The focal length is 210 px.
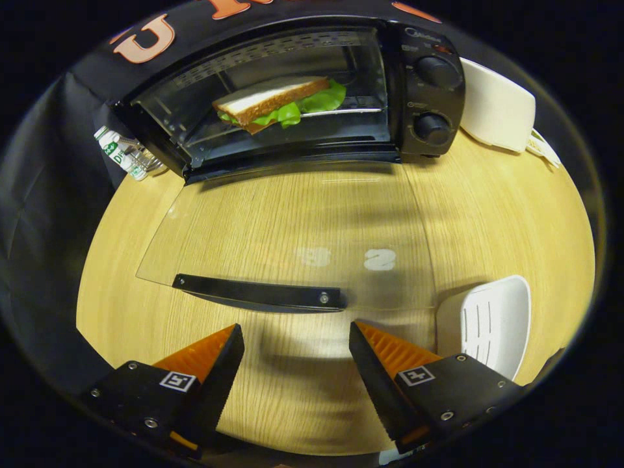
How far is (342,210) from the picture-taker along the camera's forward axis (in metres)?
0.195

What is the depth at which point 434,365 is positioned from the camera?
0.221 feet

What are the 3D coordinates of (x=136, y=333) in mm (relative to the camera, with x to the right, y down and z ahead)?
(-232, 153, 180)

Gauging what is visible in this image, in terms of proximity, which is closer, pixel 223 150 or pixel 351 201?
pixel 351 201

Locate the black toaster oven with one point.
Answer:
[428, 84]

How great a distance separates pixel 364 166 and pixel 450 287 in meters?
0.160

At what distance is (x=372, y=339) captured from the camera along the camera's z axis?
11.4 centimetres

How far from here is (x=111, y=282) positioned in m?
0.233

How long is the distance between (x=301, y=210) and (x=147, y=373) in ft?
0.631

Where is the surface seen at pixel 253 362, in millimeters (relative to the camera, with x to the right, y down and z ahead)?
(-48, 129, 149)

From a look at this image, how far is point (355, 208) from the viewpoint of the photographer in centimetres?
19.4

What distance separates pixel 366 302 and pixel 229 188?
0.698 feet

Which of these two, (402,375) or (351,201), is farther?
(351,201)

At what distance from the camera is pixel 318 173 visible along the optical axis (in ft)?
0.728

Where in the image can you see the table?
(506, 214)

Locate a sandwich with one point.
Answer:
[275, 101]

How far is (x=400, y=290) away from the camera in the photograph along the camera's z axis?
15.3cm

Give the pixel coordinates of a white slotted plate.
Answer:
(489, 321)

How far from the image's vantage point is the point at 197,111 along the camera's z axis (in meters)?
0.225

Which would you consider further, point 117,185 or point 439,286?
point 117,185

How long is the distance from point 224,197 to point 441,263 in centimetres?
24.4
